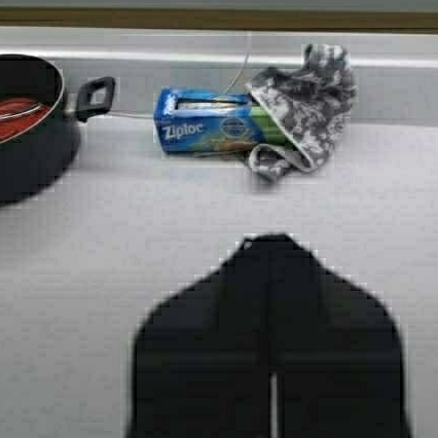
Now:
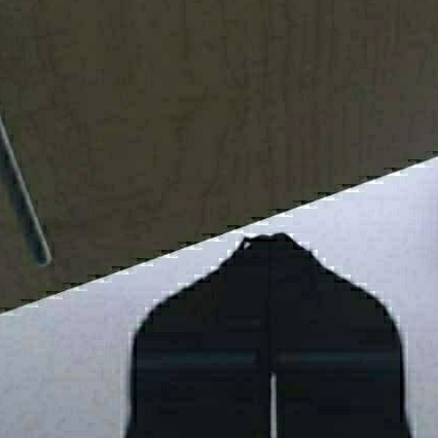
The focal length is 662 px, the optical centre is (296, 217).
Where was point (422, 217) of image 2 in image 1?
out of view
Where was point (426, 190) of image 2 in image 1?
out of view
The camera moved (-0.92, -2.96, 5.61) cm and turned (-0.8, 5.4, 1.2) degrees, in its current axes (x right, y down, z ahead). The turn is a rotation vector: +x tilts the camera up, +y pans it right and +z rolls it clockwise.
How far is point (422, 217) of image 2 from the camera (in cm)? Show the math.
Match in image 1: out of view, so can't triangulate
Depth by eye ~ 76.6 cm
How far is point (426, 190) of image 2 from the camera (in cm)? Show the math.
Match in image 1: out of view, so can't triangulate
Depth by eye ~ 79.6 cm
